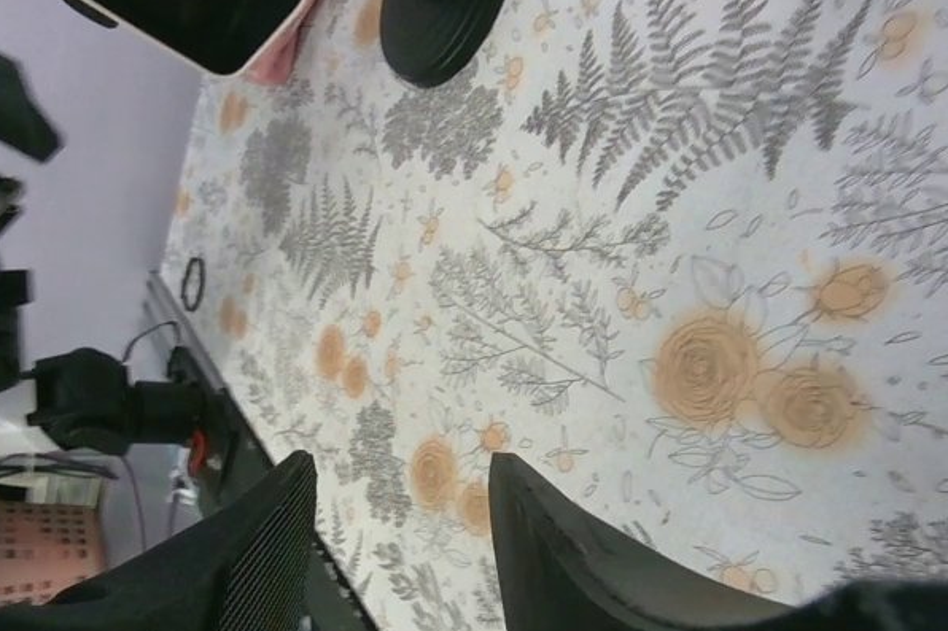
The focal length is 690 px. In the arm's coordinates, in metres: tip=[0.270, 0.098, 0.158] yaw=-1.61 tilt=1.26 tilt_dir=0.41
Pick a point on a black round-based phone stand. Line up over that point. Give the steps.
Black round-based phone stand: at (436, 24)
Spot straight below the gripper: (765, 474)
Gap right in the picture ~ -0.165 m
Gap up in the picture ~ 0.268 m
Picture right, in the arm's axes = (cos(yaw), sin(yaw)) = (cos(-1.61), sin(-1.61)) = (-0.039, -0.999)
Picture up, in the arm's axes = (-sin(yaw), cos(yaw)) = (0.999, -0.039)
Move = gap right * picture right + gap up * picture up = -0.165 * (-0.039, -0.999) + 0.268 * (0.999, -0.039) = (0.274, 0.154) m
Target = tip + move = (0.270, 0.098) + (0.274, 0.154) = (0.544, 0.252) m
Distance to move = sqrt(0.274**2 + 0.154**2) = 0.314 m
Lined up already (within 0.02 m)? 0.314 >= 0.02, so no
